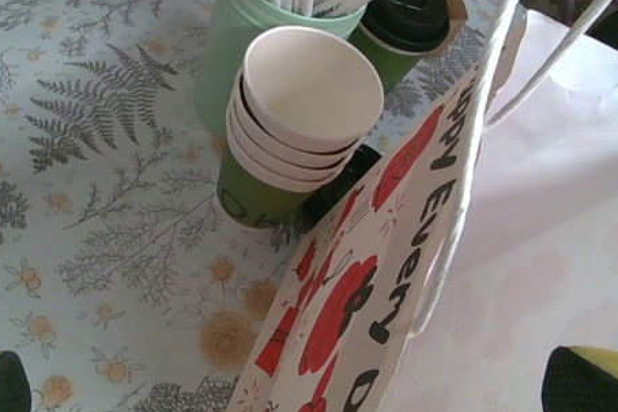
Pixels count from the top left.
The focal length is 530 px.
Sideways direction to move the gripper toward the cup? Right.
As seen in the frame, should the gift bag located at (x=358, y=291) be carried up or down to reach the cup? Up.
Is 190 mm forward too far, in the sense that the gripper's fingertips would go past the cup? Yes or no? No.
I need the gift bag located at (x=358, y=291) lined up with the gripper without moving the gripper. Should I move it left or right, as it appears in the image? Left.
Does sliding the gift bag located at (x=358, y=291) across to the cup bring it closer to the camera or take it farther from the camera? Farther.
